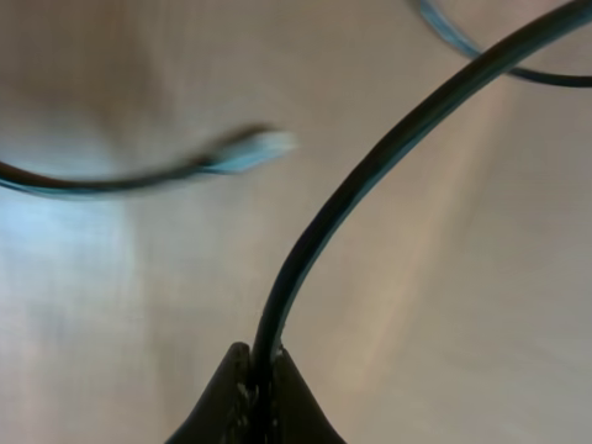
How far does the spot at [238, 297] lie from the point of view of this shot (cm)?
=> 19.6 centimetres
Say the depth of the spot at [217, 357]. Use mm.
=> 206 millimetres
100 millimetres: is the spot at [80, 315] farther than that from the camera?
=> yes
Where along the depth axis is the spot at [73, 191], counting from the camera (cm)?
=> 13.3 centimetres
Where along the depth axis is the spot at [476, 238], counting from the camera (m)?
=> 0.295 metres
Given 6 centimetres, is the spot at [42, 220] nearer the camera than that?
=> no
